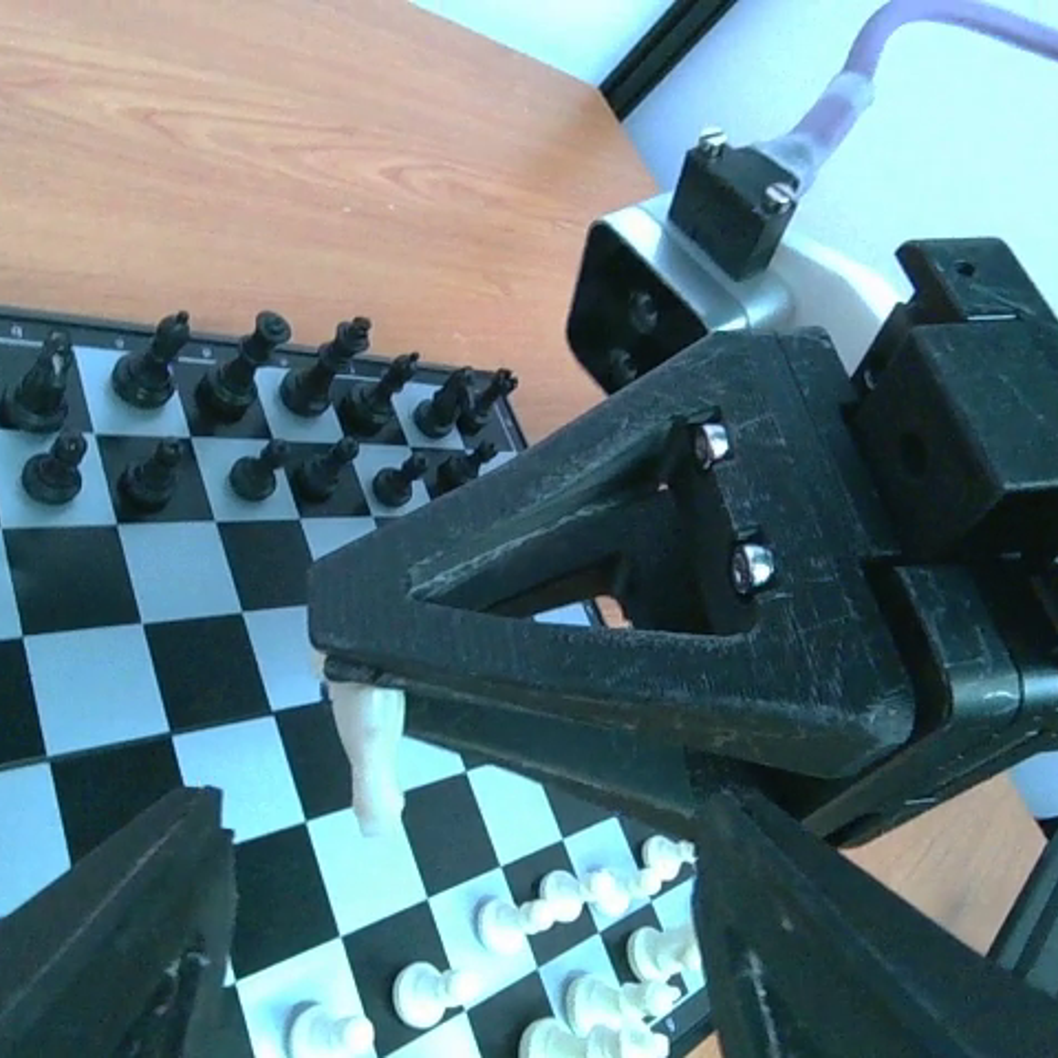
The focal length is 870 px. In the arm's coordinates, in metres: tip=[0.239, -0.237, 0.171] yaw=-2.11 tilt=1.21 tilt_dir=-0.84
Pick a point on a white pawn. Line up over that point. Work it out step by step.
White pawn: at (424, 990)
Where the gripper would land: (61, 1020)
Gap right in the image ≈ 0.089 m
Gap up in the image ≈ 0.016 m
Image right, in the arm's axes = (cos(yaw), sin(yaw)) = (cos(-2.11), sin(-2.11)) = (-0.513, -0.858)
Image up, in the arm's axes = (-sin(yaw), cos(yaw)) = (0.858, -0.513)
Move = gap right × image right + gap up × image up = 0.089 × (-0.513, -0.858) + 0.016 × (0.858, -0.513) = (-0.032, -0.085) m
New position = tip + move = (0.239, -0.237) + (-0.032, -0.085) = (0.207, -0.322) m
Distance to move = √((-0.032)² + (-0.085)²) = 0.091 m
Lined up to begin with (within 0.02 m)? 0.091 ≥ 0.02, so no
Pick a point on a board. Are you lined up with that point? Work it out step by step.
Board: at (23, 671)
Where the gripper would land: (61, 1020)
Gap right in the image ≈ -0.031 m
Gap up in the image ≈ 0.075 m
Image right, in the arm's axes = (cos(yaw), sin(yaw)) = (cos(-2.11), sin(-2.11)) = (-0.513, -0.858)
Image up, in the arm's axes = (-sin(yaw), cos(yaw)) = (0.858, -0.513)
Move = gap right × image right + gap up × image up = -0.031 × (-0.513, -0.858) + 0.075 × (0.858, -0.513) = (0.080, -0.012) m
New position = tip + move = (0.239, -0.237) + (0.080, -0.012) = (0.319, -0.249) m
Distance to move = √(0.080² + (-0.012)²) = 0.081 m
Lined up (within 0.02 m)? 0.081 ≥ 0.02, so no
